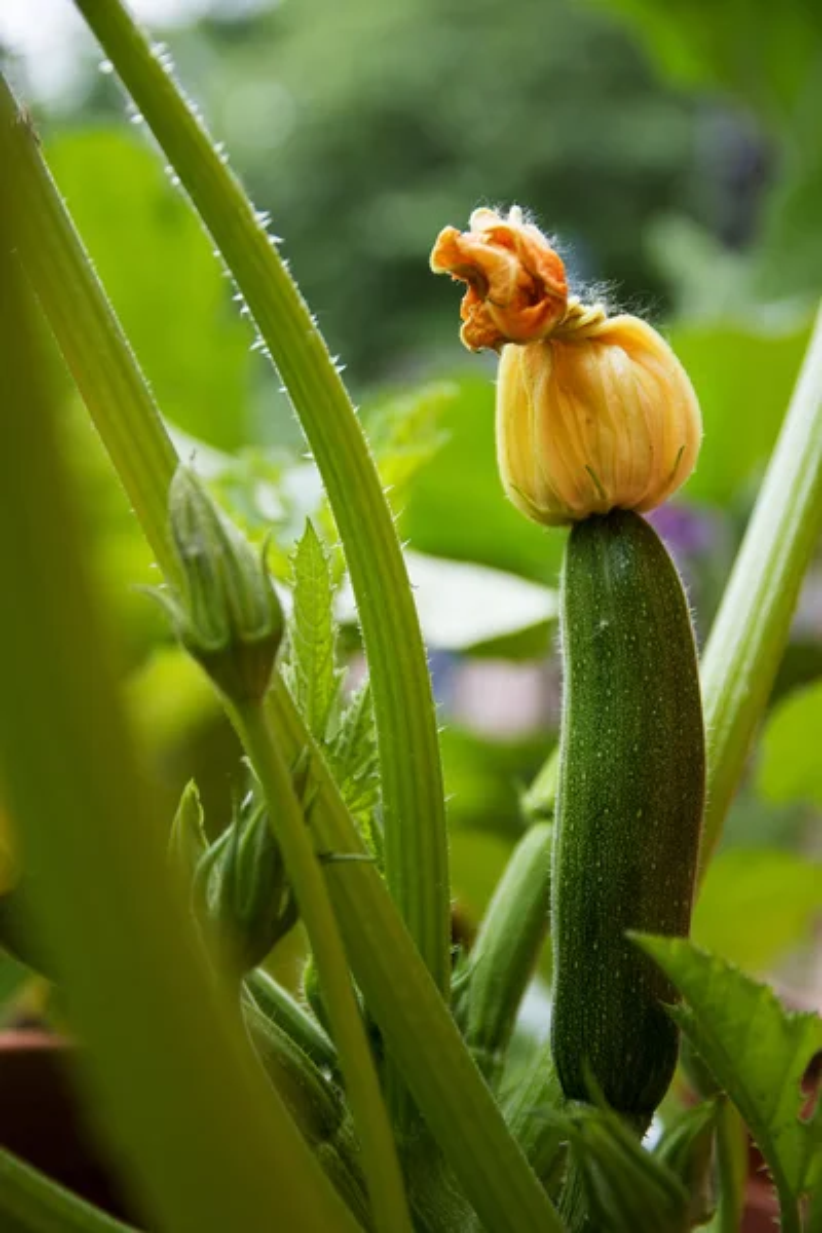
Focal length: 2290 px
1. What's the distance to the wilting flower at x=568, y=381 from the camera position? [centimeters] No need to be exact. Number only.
49
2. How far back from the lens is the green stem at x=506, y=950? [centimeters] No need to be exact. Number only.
54
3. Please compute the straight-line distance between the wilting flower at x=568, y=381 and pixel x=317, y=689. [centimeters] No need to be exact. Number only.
8
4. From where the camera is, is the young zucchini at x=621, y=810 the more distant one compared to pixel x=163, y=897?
Yes
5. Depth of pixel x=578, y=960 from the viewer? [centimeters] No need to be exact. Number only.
49
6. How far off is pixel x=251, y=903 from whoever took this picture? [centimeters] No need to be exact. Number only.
44
